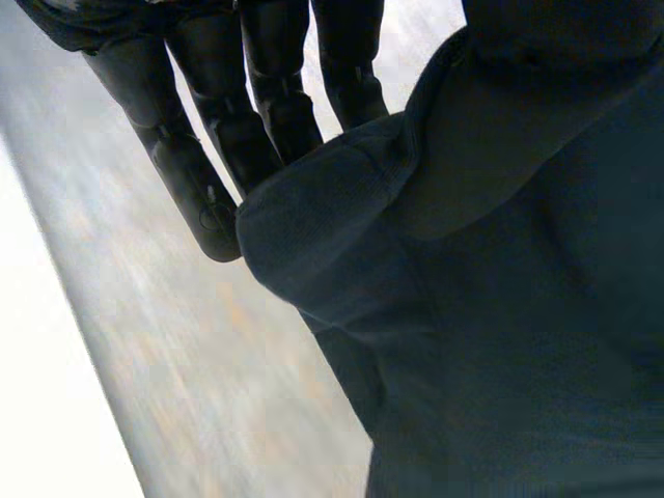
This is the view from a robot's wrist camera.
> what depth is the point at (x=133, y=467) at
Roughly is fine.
The depth is 564 millimeters.
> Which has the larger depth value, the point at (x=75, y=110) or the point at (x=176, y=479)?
The point at (x=75, y=110), I'd say.
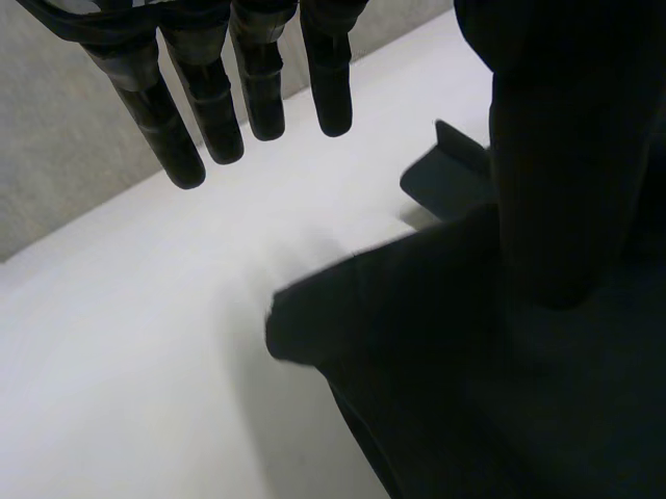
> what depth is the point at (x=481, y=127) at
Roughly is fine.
The depth is 455 millimeters.
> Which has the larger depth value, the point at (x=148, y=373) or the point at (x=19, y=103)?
The point at (x=19, y=103), I'd say.
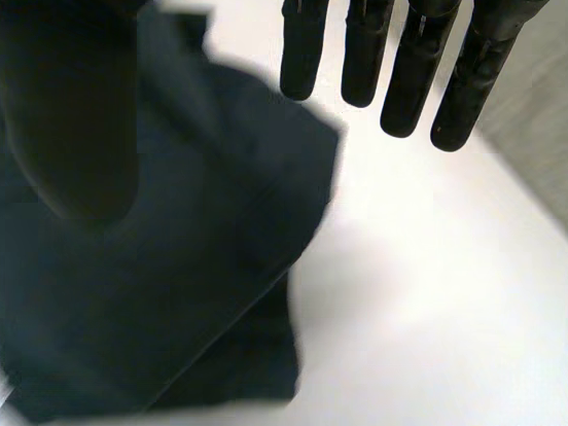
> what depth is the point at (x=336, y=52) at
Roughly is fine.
The depth is 656 millimeters.
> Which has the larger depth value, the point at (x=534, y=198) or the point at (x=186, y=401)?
The point at (x=534, y=198), I'd say.
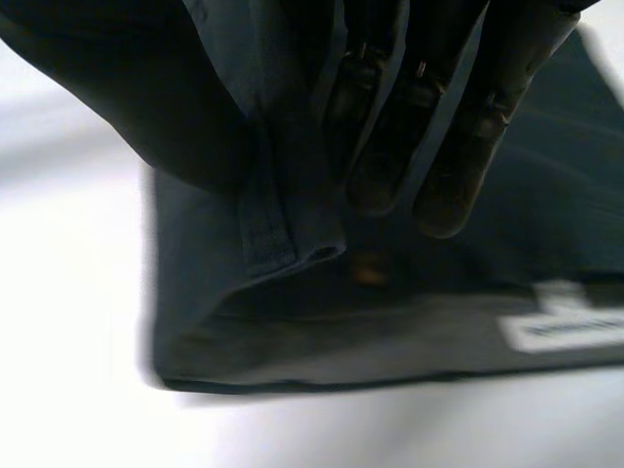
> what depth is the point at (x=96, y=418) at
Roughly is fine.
The depth is 331 millimeters.
